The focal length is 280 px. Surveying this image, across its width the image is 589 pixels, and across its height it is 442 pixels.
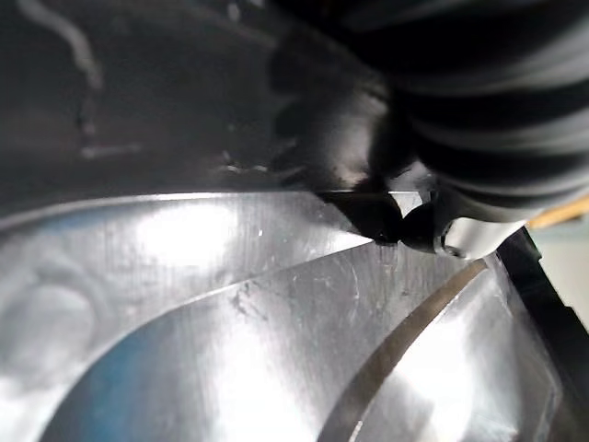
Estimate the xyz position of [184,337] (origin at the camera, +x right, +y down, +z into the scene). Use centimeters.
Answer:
(-4.2, 3.9, 9.9)

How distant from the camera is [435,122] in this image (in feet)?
0.297

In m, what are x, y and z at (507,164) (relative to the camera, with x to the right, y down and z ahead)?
(0.067, -0.021, 0.092)

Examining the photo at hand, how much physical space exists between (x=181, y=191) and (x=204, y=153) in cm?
2.1

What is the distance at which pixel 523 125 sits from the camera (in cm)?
8.6

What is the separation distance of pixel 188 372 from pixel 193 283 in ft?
0.101

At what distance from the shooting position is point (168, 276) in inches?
3.84

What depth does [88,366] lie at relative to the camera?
0.082 meters

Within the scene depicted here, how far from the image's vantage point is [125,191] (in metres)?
0.089

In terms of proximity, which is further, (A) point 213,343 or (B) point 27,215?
(A) point 213,343

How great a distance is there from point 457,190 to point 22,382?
15.6cm

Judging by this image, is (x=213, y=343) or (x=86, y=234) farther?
(x=213, y=343)

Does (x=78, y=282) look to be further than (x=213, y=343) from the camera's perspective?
No

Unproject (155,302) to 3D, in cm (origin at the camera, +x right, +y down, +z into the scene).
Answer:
(-5.1, 2.5, 9.5)

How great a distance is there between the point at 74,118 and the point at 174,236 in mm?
46

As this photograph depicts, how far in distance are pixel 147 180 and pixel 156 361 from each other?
60 millimetres

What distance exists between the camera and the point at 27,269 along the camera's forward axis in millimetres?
75

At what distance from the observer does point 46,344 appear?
76mm

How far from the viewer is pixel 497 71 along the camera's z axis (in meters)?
0.084

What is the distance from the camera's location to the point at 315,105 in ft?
0.261

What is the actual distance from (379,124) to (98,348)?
0.114 metres
